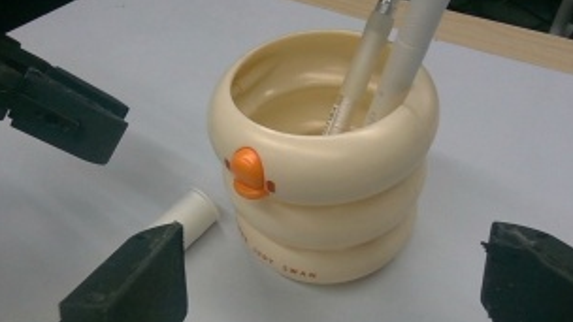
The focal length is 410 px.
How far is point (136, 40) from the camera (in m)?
0.41
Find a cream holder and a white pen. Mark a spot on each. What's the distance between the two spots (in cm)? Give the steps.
Cream holder: pixel (323, 189), depth ≈ 15.6 cm
White pen: pixel (426, 19), depth ≈ 14.1 cm
Gap in the image plane ≈ 6.7 cm
Depth gap = 15.6 - 14.1 = 1.5 cm
Straight-line distance = √(gap in the image plane² + depth gap²) = √(6.7² + 1.5²) = 6.9 cm
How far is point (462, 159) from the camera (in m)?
0.27
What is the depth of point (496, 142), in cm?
28.0
